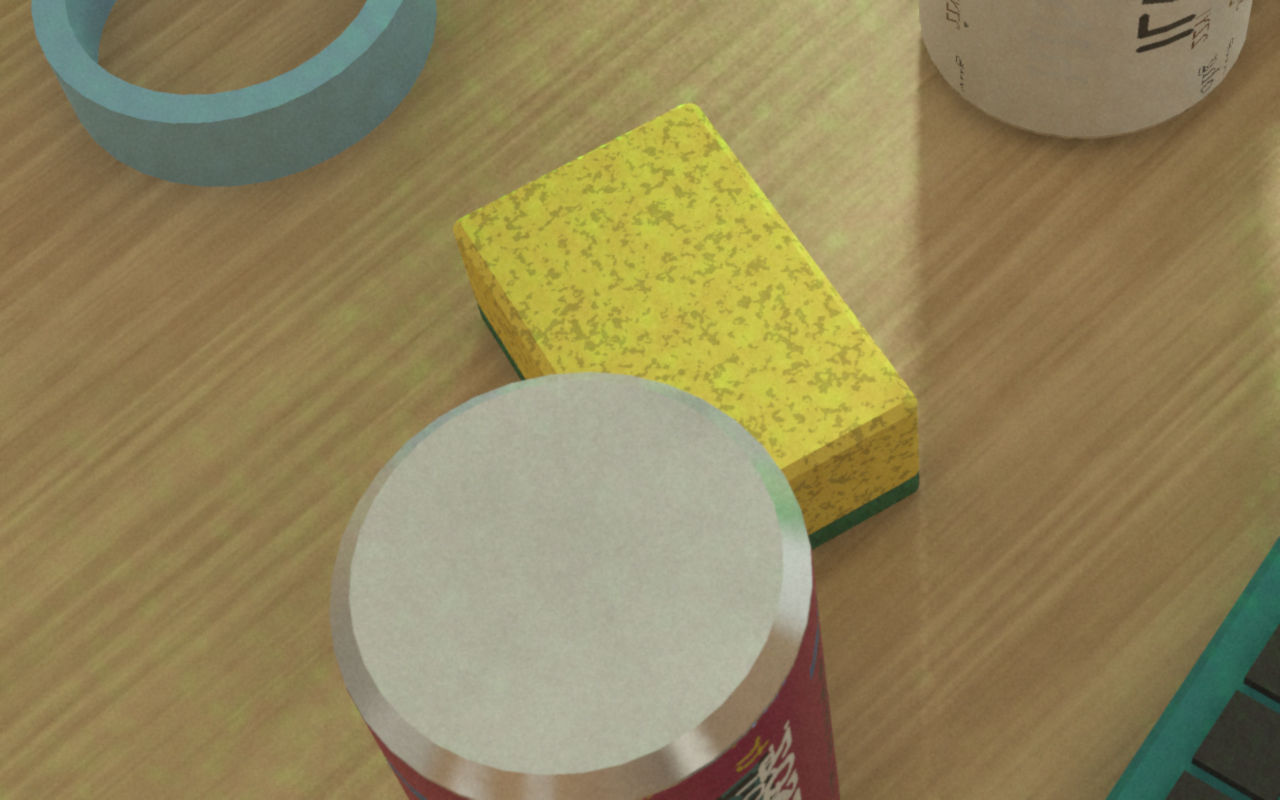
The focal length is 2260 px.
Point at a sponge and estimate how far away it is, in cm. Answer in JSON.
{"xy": [697, 309], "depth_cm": 45.1}
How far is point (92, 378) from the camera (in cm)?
50.3
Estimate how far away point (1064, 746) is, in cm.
43.2
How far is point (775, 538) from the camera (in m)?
0.34
